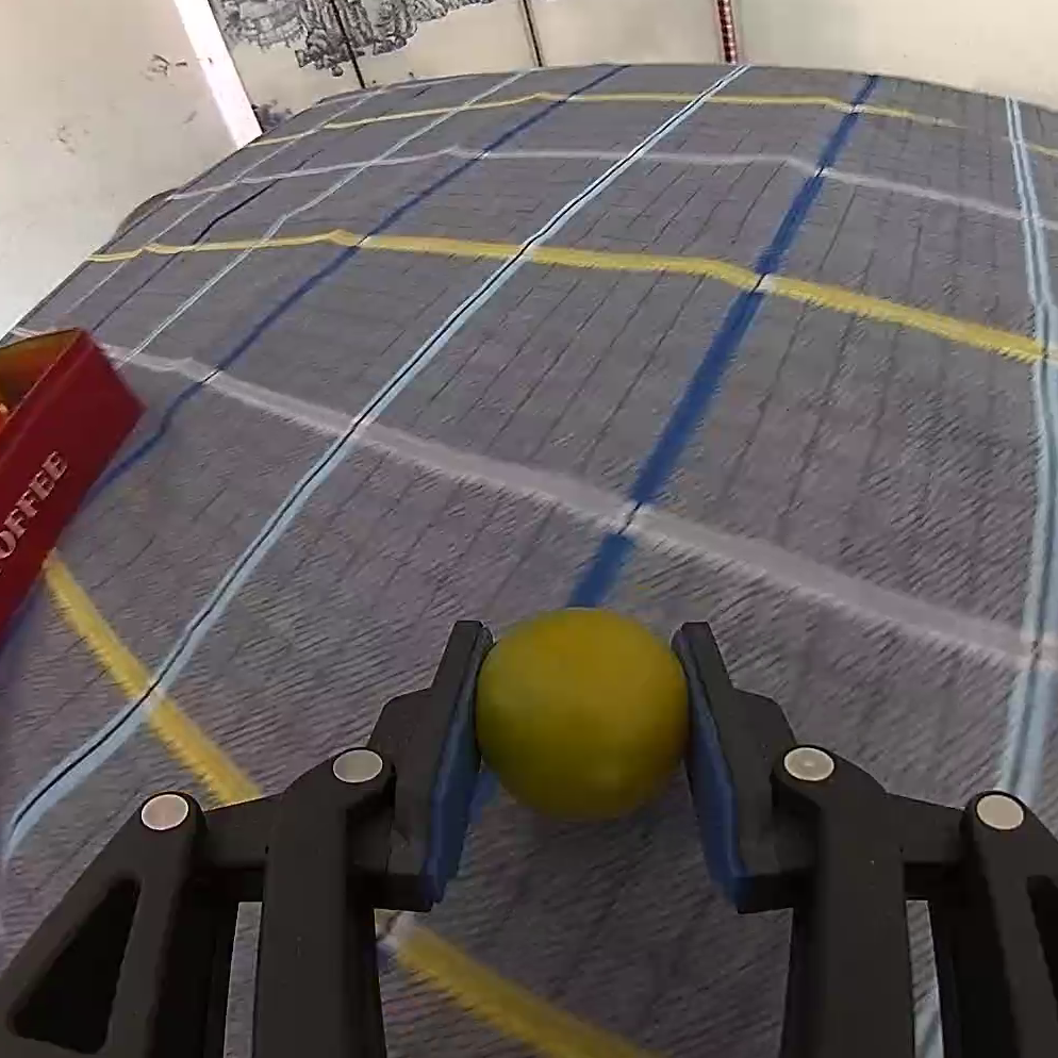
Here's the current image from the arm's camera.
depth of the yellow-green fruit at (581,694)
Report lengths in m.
Around 0.096 meters
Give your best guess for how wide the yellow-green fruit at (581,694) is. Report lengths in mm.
Around 34 millimeters
